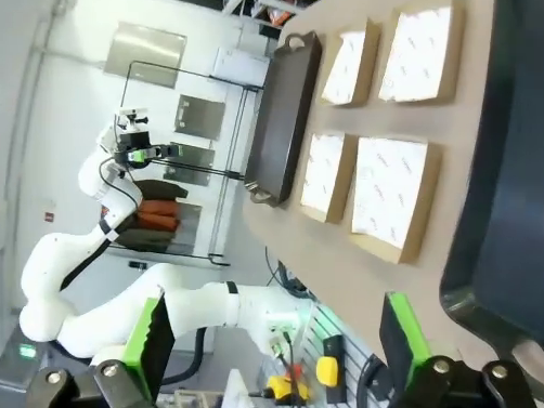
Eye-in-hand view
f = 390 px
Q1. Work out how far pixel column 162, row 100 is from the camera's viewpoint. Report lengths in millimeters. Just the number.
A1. 3994

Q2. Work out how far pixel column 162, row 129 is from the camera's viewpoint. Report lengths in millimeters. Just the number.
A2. 4051

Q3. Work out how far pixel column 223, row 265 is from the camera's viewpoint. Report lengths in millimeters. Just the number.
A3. 4419

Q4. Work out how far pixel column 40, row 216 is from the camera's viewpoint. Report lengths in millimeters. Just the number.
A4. 3799

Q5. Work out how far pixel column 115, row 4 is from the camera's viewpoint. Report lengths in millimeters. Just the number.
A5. 3643

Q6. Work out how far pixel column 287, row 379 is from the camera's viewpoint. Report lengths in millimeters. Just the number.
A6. 906

